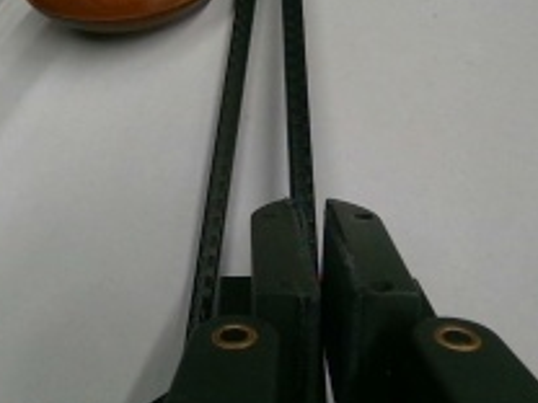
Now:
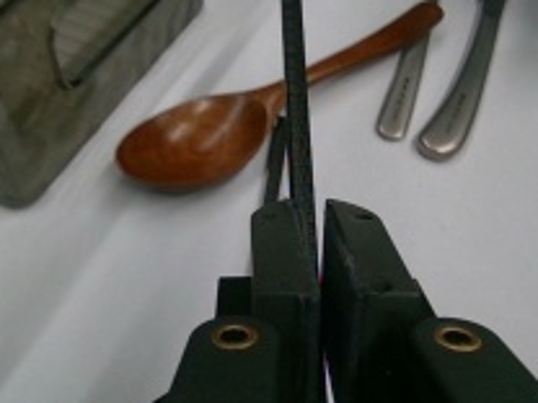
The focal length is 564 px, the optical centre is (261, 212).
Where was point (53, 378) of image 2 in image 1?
out of view
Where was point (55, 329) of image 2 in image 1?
out of view
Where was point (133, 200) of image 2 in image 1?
[58, 50]
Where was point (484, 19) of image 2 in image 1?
out of view
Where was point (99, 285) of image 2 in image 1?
[13, 158]
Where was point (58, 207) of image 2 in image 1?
out of view
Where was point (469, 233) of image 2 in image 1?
[505, 68]
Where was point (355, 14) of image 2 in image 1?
out of view
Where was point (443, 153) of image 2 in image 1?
out of view
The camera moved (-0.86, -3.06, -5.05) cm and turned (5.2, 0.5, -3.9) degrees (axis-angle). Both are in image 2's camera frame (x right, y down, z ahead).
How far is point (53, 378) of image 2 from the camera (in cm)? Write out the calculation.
Same point in image 1: out of view, so can't triangulate
Depth ≈ 17.7 cm
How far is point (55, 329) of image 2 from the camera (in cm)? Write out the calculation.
Same point in image 1: out of view, so can't triangulate
Depth ≈ 18.6 cm
